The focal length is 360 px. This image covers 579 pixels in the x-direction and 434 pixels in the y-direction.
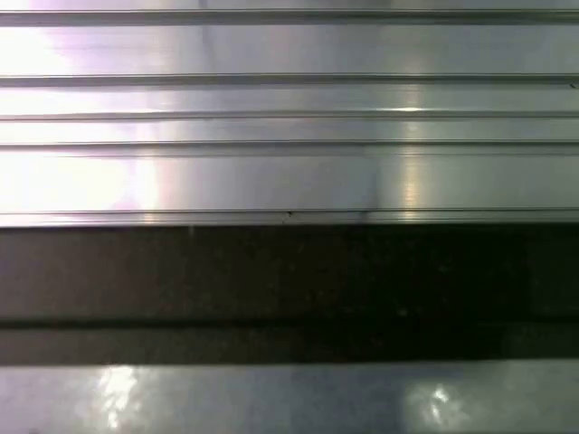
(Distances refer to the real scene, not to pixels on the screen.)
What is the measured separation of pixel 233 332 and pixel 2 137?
175mm

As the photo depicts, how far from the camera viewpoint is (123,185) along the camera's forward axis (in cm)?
21.3

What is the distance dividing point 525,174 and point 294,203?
0.456 ft

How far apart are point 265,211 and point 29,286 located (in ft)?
0.448

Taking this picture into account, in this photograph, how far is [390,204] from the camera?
21.1 centimetres

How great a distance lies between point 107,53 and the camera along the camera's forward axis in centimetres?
20.7

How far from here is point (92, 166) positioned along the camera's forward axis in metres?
0.212

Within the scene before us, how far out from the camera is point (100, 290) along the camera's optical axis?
191mm

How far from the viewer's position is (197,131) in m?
0.207

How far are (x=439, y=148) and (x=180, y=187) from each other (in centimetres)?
15.6

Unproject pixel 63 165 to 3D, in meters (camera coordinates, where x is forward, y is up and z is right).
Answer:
(0.211, 0.033, -0.135)

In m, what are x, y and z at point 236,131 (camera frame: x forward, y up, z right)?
(0.207, 0.052, -0.031)

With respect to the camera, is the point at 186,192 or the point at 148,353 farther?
the point at 186,192

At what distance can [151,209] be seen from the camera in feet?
0.696

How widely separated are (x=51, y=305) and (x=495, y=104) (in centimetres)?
27.5

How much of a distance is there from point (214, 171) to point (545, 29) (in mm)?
213

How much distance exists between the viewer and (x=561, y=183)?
8.30 inches

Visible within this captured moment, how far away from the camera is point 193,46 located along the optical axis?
0.208 metres

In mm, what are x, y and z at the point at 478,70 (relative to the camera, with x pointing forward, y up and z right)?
(207, 88, 110)
